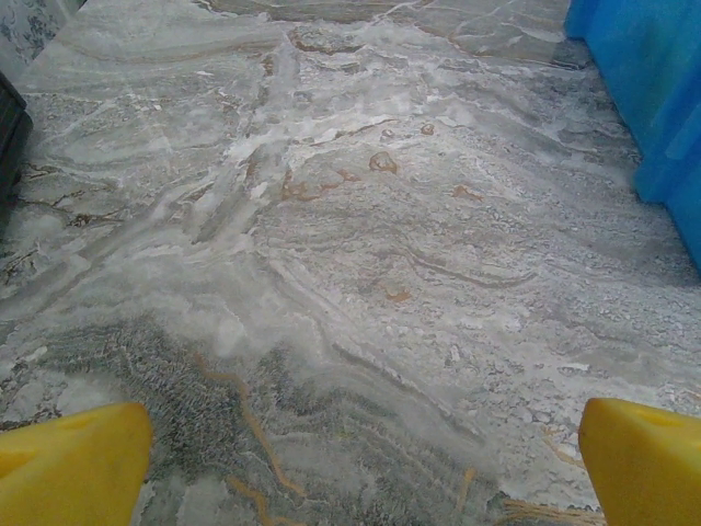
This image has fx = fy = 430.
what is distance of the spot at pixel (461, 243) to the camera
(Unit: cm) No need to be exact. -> Approx. 18 centimetres.
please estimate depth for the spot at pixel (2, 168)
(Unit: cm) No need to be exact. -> Approx. 19 centimetres.
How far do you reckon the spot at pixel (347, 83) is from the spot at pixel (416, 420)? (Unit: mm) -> Approx. 193 millimetres.
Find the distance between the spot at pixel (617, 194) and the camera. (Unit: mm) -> Approx. 192 millimetres.
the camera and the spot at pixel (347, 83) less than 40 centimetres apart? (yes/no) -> Yes.
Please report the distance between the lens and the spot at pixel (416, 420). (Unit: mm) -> Approx. 140 millimetres.
